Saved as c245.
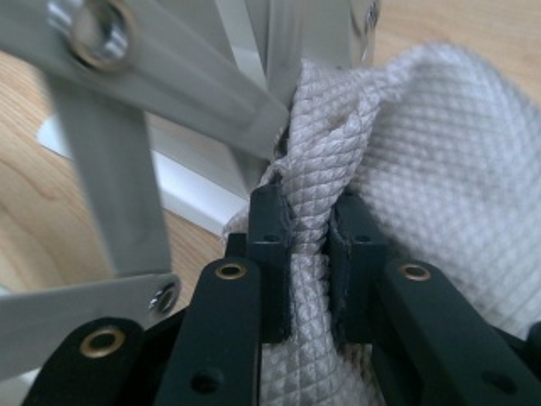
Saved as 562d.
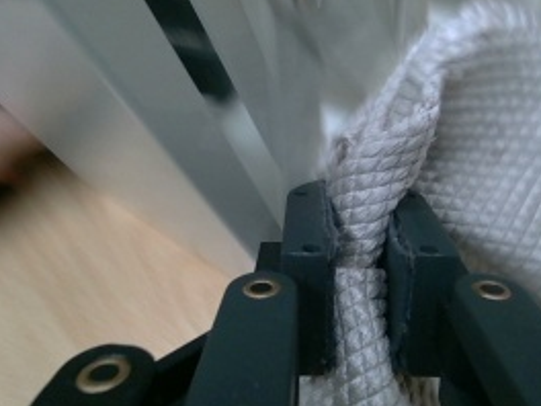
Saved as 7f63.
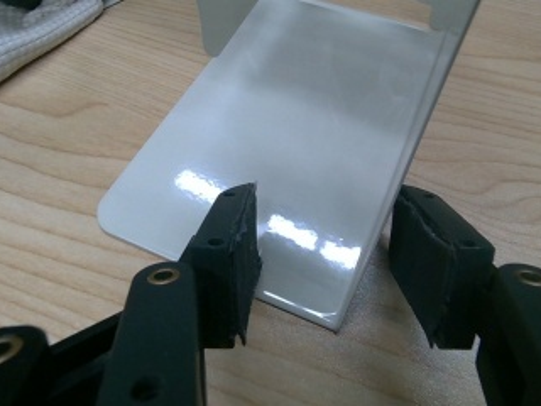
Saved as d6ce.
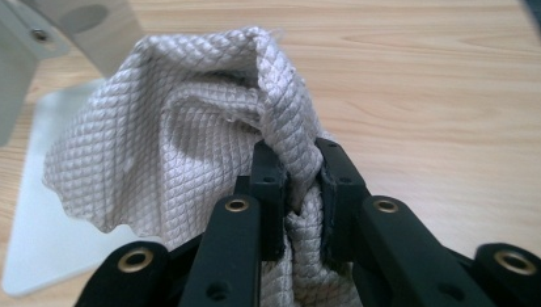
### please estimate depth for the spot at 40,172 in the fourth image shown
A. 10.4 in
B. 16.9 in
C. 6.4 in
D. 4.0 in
C.

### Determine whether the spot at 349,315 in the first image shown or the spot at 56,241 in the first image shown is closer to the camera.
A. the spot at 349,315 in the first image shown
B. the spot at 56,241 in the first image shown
A.

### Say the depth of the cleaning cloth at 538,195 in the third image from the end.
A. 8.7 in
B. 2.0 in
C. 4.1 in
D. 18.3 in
C.

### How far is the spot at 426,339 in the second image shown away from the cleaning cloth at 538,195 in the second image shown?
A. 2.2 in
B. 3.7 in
A.

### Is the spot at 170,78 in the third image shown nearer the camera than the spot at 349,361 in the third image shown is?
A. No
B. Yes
A.

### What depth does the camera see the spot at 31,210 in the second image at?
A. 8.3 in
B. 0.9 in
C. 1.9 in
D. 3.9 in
A.

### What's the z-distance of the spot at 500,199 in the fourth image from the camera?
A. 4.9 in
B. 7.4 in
A.

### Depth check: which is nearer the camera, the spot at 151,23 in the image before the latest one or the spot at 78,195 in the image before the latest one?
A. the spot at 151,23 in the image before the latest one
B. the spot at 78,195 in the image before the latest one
B.

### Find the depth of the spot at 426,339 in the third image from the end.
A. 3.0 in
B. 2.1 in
A.

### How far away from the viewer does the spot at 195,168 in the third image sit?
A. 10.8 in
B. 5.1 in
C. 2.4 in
B.

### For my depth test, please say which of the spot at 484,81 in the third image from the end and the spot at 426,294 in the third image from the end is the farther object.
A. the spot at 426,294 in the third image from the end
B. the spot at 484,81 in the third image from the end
B.

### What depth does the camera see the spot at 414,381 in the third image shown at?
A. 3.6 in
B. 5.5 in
A.

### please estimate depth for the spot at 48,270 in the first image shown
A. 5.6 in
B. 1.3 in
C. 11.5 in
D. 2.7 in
A.

